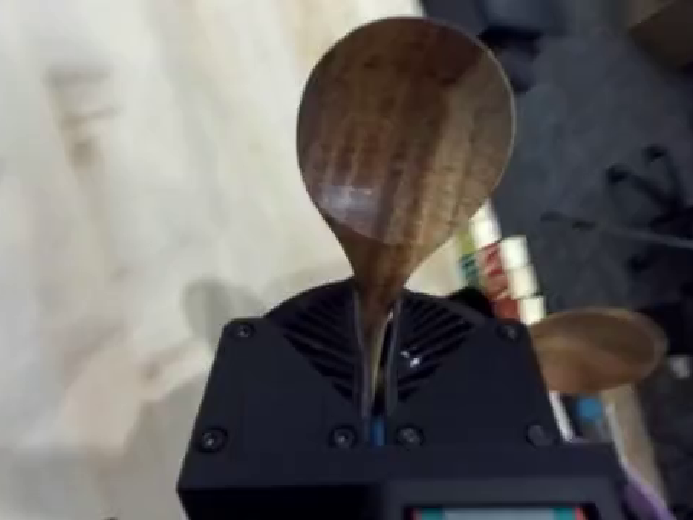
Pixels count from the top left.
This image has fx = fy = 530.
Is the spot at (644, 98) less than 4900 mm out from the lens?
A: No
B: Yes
B: Yes
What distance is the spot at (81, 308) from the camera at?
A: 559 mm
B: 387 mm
B: 387 mm
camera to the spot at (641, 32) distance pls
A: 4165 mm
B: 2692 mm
B: 2692 mm
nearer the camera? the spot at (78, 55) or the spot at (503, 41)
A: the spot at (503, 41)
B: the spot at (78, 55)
B: the spot at (78, 55)
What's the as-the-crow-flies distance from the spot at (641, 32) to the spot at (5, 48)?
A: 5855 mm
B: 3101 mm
B: 3101 mm
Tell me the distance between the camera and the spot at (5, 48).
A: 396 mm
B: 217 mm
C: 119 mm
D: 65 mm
A: 396 mm
